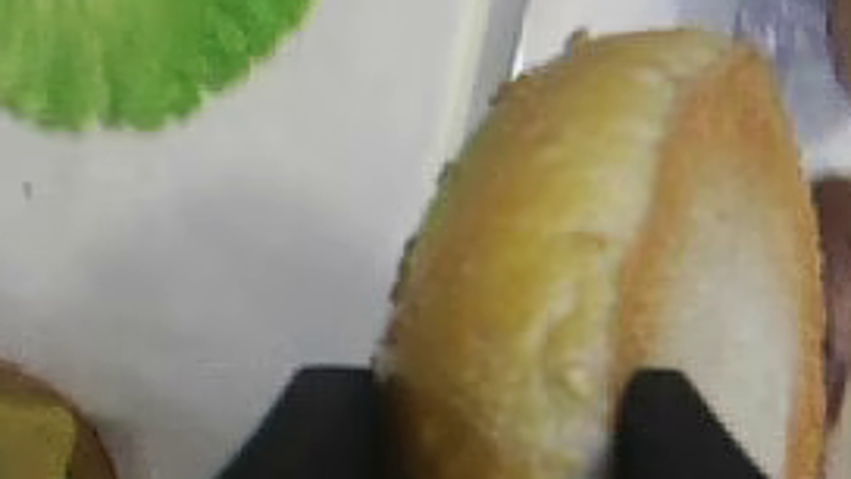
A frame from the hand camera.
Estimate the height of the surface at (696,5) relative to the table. The surface at (696,5) is 0.0 inches above the table.
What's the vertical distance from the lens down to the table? The lens's height over the table is 14.8 inches.
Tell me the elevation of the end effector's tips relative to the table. To bring its tips level with the table, the hand must descend 10.0 inches.
